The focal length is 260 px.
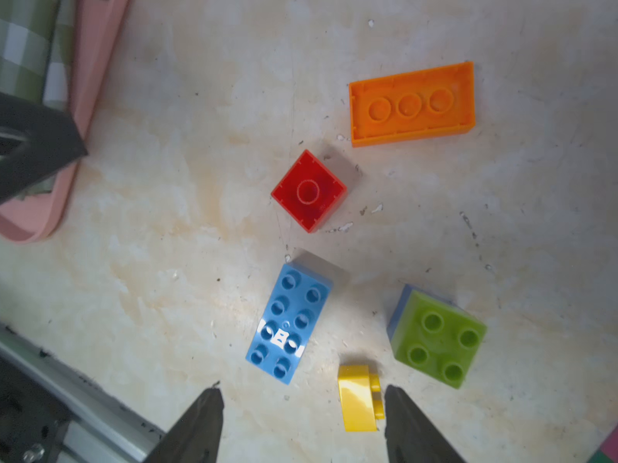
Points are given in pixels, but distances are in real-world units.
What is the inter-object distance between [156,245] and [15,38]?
17.1 cm

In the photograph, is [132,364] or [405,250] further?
[132,364]

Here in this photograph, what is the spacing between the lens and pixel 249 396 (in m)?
0.18

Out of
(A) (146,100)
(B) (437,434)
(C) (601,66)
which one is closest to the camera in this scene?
(B) (437,434)

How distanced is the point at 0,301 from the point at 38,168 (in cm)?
24.1

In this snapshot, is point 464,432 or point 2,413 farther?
point 2,413

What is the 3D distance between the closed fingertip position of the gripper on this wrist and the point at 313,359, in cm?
8.3

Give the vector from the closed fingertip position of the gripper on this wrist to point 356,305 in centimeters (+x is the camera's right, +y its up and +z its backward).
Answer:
(3.1, 1.1, -7.3)

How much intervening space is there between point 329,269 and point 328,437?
106 mm

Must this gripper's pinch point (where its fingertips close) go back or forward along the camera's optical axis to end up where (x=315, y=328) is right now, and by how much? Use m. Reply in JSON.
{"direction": "forward", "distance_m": 0.078}

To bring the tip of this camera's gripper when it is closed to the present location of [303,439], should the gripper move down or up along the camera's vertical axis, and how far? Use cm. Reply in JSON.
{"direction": "down", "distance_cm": 7.8}

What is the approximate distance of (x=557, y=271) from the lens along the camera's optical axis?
14.3cm

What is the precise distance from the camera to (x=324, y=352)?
0.556 ft

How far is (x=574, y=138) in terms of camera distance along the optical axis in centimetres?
14.3

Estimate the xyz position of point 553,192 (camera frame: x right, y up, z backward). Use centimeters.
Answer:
(13.2, 2.0, -14.4)

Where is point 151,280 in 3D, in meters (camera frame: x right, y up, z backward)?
(-0.121, -0.035, -0.195)

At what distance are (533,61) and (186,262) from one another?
0.24m

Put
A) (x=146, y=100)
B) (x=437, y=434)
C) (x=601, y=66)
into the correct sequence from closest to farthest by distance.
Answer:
(x=437, y=434) < (x=601, y=66) < (x=146, y=100)

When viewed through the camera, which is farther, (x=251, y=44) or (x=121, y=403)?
(x=121, y=403)

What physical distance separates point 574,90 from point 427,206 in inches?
3.53

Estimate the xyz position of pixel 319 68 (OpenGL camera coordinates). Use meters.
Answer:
(0.006, 0.096, -0.171)

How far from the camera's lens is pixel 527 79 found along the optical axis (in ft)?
0.48

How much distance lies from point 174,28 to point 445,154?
0.20m

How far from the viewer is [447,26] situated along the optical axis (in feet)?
0.51

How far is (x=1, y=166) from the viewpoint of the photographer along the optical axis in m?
0.08

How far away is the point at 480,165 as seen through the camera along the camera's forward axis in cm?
15.2

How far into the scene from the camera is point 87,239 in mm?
206
